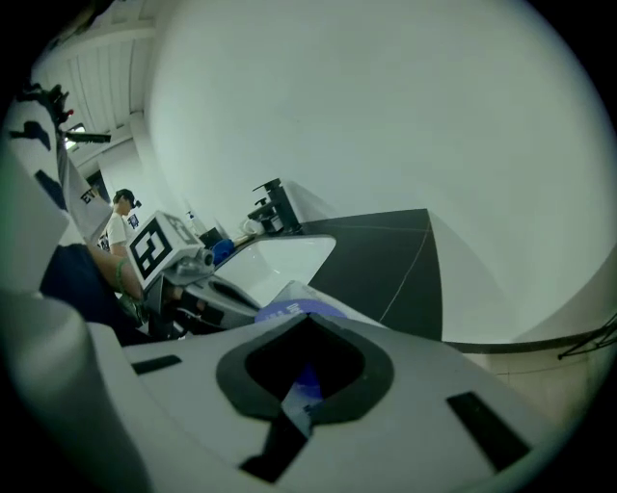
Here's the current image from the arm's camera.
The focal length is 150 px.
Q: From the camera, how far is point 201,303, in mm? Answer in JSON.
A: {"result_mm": 124}
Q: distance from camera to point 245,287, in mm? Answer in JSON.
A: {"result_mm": 527}
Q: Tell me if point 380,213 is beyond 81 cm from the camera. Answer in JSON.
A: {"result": false}
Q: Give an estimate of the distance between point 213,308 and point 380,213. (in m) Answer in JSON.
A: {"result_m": 0.389}
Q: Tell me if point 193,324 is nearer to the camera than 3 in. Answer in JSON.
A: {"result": false}
